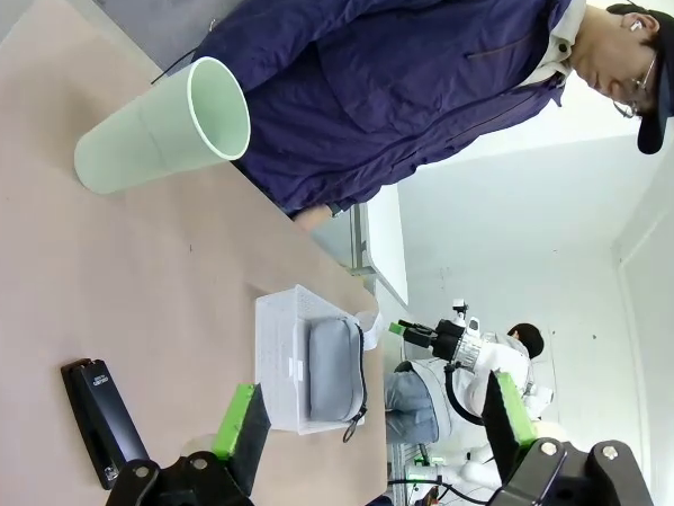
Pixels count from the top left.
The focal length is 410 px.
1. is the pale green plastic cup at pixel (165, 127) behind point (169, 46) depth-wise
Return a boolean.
false
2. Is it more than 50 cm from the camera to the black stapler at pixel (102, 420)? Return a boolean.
false
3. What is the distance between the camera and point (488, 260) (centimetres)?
Its depth is about 363.6 cm.
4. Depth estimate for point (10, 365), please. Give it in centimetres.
23.7 cm.
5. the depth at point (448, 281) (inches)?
147.1 in, roughly.
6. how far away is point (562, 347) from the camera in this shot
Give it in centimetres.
About 306.6 cm from the camera.
